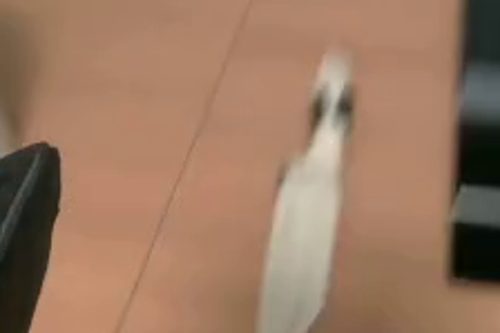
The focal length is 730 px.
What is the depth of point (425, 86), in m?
0.541
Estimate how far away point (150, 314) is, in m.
0.424
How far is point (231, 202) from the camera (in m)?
0.476
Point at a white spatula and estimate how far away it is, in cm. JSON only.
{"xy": [306, 200], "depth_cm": 45.7}
